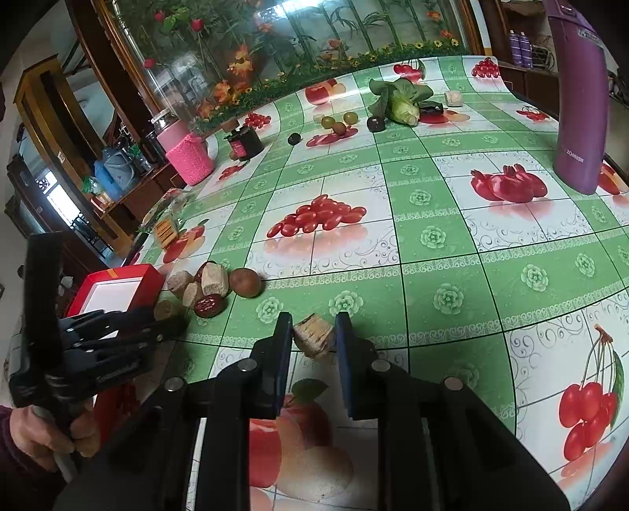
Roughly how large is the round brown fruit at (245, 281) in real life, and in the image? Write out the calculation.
Real size ~ 2.3 cm
Edge pixels: (245, 268), (245, 297)
Size in pixels = 297 - 268 = 29 px
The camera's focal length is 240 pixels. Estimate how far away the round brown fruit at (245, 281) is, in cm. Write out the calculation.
Distance from the camera = focal length * real size / size in pixels = 240 * 2.3 / 29 = 19.0 cm
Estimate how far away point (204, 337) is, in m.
0.18
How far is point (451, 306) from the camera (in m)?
0.12
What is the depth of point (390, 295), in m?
0.15
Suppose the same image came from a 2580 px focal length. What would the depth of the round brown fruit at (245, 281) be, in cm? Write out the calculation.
Distance from the camera = focal length * real size / size in pixels = 2580 * 2.3 / 29 = 204.6 cm
